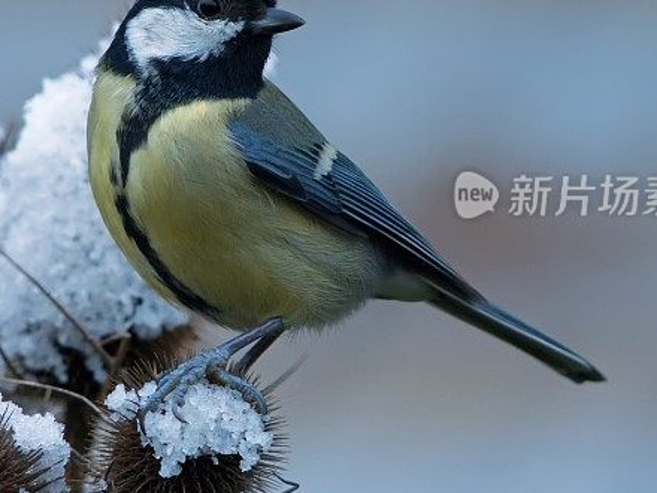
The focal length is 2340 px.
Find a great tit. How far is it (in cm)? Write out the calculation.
Position in the image: (250, 184)
Edges: (115, 36), (577, 381)
Span in pixels = sqrt((577 - 115)**2 + (381 - 36)**2) = 577 px
Physical span ~ 11.7 cm
Distance = focal length * physical span / span in pixels = 2340 * 11.7 / 577 = 47.4 cm
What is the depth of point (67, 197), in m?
0.462
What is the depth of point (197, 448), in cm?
38.6
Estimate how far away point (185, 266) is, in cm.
45.6
